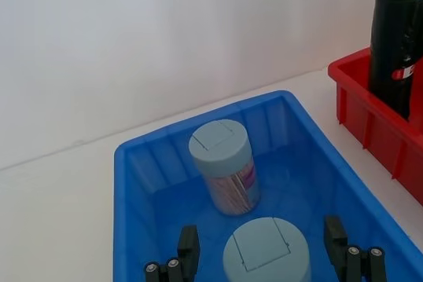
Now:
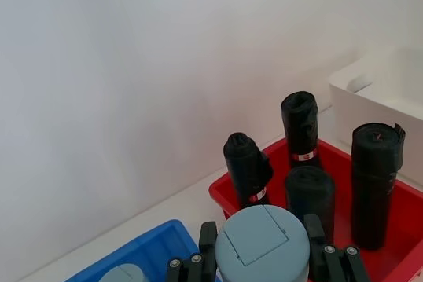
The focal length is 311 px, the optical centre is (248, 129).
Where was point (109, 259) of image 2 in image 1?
[205, 117]
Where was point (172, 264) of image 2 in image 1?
on the gripper
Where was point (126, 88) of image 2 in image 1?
out of view
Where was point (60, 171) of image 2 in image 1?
[162, 18]
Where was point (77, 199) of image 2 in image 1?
[174, 59]
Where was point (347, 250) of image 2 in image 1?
on the gripper
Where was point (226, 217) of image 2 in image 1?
[342, 107]
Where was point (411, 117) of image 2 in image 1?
out of view
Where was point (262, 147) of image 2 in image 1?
hidden
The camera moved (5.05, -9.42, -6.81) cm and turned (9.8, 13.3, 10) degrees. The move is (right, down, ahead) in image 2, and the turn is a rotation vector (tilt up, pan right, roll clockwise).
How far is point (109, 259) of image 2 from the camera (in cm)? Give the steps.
Same point in image 1: (205, 117)
Lens distortion: small
Without the rotation = (205, 117) rotated by (-9.8, -13.3, -10) degrees = (130, 186)
Parallax in y = 186 - 259 = -73 px
Pixels from centre = 186 - 129 = 57 px
Depth = (focal length * move down - pixels from centre * move ahead) / parallax = (311 * (-9.42) - 57 * (-6.81)) / (-73) = (-2929.62 - (-388.17)) / (-73) = -2541.45 / (-73) = 34.8 cm
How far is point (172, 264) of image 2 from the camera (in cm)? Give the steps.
Same point in image 1: it moves with the camera, so can't triangulate
Depth ~ 15.5 cm
